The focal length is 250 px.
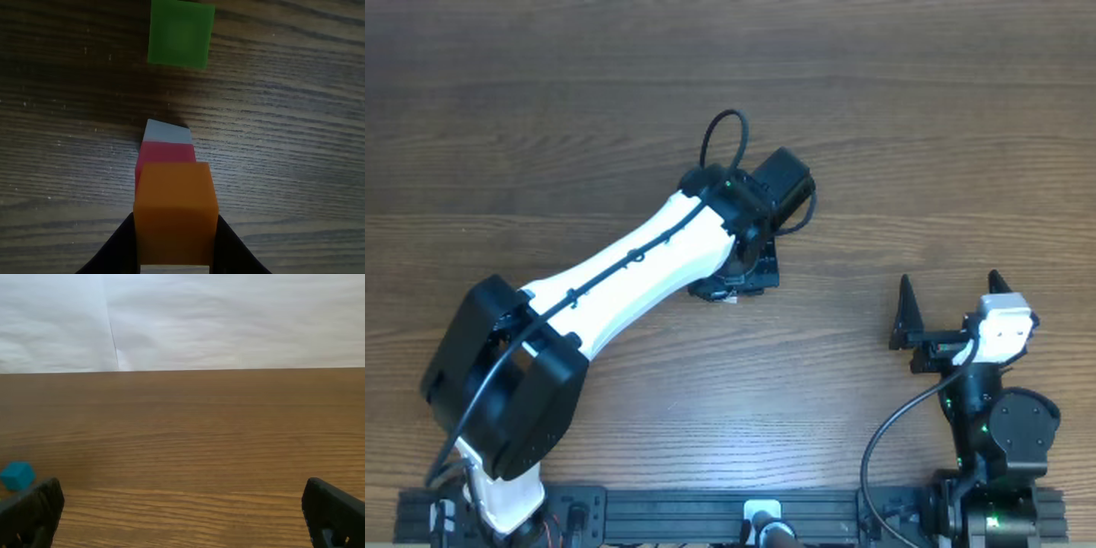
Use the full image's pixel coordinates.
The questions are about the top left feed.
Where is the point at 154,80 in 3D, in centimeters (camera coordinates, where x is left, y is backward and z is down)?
(1.6, -13.5, -3.1)

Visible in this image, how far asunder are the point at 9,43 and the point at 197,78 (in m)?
0.100

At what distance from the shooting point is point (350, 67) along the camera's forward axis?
0.139 m

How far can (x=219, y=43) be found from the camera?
0.426ft

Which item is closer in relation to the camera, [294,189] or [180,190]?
[180,190]

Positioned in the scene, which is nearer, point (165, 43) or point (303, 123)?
point (165, 43)

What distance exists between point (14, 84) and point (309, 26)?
0.526 feet

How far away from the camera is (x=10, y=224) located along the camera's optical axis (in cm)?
16.6

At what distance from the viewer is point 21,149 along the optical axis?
0.145m

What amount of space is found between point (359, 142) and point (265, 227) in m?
0.082

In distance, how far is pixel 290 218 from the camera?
0.178 m

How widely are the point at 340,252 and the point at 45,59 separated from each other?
0.243 meters

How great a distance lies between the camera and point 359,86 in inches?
5.65

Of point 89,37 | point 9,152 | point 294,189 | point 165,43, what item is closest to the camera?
point 165,43

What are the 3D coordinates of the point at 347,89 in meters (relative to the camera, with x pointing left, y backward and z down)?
(-0.094, -0.144, -0.027)

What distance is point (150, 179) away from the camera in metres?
0.086

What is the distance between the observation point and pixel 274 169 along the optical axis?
16.1 cm
